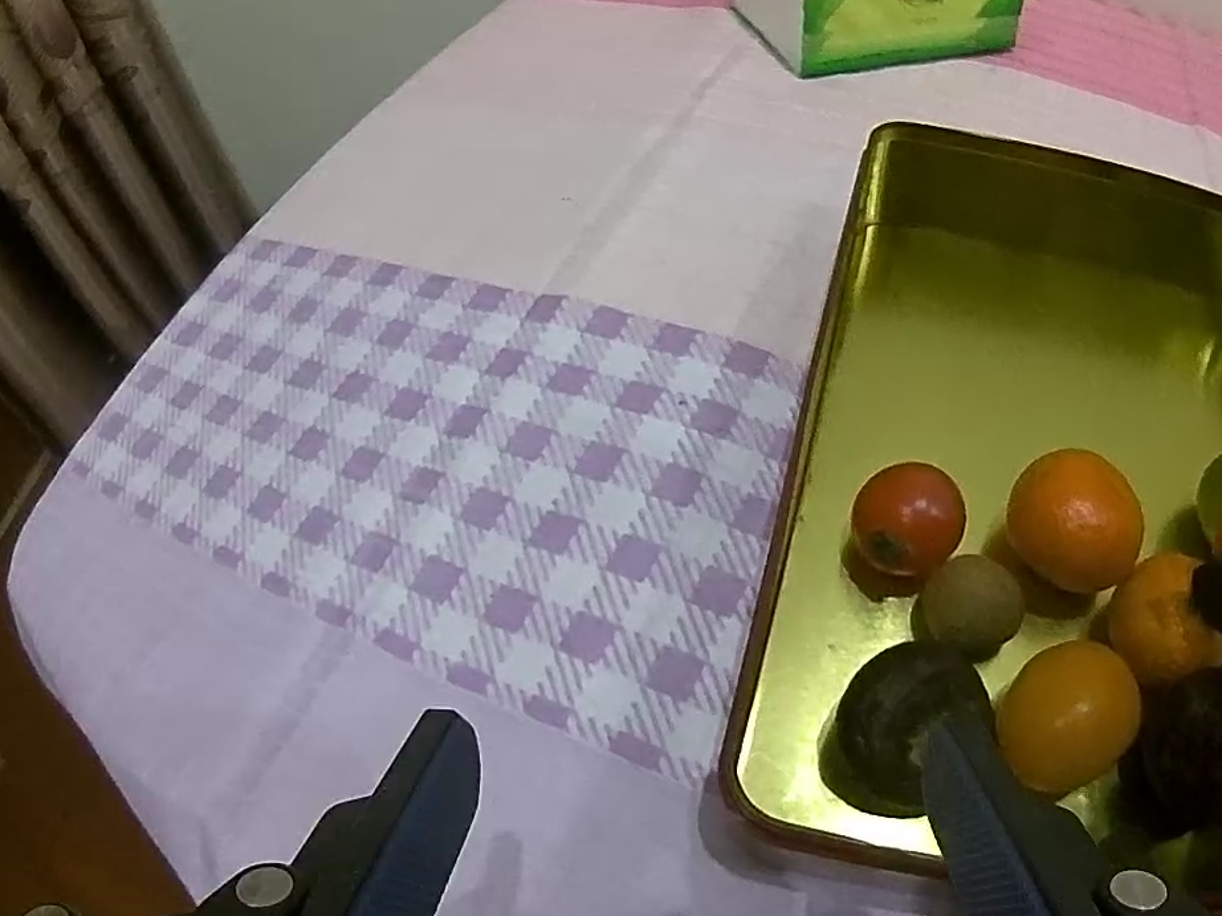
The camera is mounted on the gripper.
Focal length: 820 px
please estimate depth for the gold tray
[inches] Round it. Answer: about 11 inches
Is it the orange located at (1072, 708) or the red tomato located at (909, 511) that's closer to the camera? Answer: the orange
